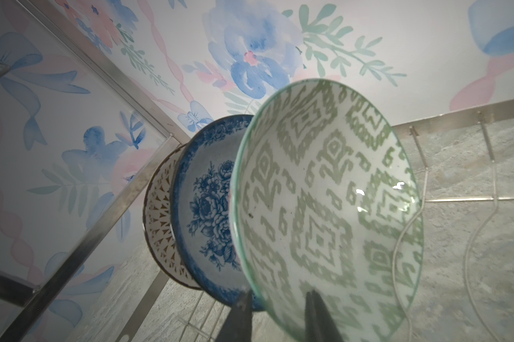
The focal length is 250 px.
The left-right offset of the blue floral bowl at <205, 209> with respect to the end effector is 54 millimeters to the left.
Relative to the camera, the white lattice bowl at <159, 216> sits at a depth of 182 millimeters.
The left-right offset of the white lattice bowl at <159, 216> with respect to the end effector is 89 millimeters to the left.
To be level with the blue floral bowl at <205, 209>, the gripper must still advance 80 millimeters.
